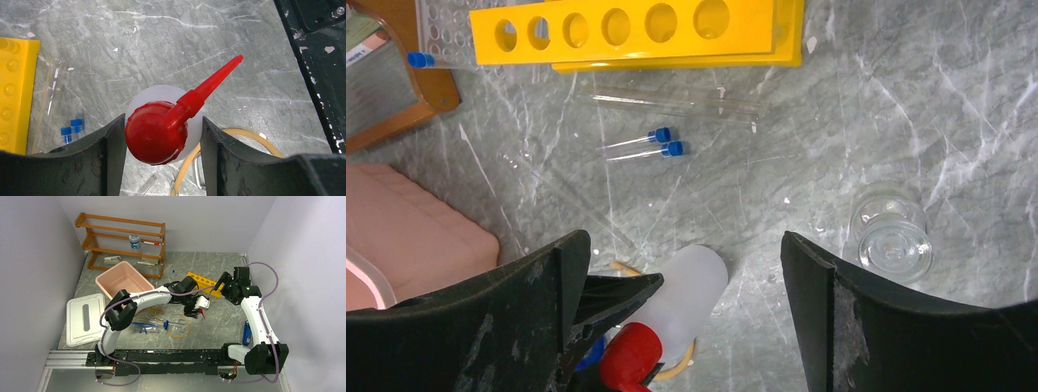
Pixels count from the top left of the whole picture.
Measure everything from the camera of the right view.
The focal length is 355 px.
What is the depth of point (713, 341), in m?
0.369
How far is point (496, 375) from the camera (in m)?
0.081
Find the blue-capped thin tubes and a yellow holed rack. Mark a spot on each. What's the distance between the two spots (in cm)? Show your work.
Blue-capped thin tubes: pixel (650, 138), depth: about 32.5 cm
Yellow holed rack: pixel (750, 20), depth: about 18.9 cm
Offset across the image: about 8.4 cm
Depth offset = 32.5 - 18.9 = 13.6 cm
Total distance = sqrt(offset across the image^2 + depth offset^2) = sqrt(8.4^2 + 13.6^2) = 16.0 cm
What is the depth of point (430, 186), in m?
0.493
